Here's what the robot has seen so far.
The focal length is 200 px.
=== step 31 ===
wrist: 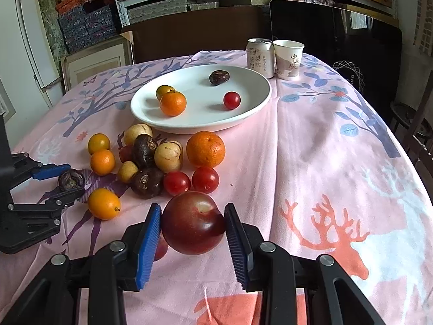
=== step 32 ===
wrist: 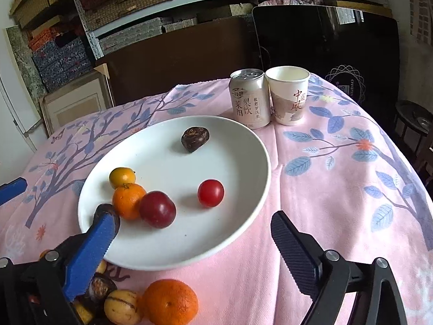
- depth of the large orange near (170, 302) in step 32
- 12.6 cm
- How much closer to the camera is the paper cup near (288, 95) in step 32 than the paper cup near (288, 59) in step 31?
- 9.7 cm
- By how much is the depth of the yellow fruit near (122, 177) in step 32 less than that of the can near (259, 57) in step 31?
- 12.7 cm
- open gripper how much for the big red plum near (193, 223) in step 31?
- 3.6 cm
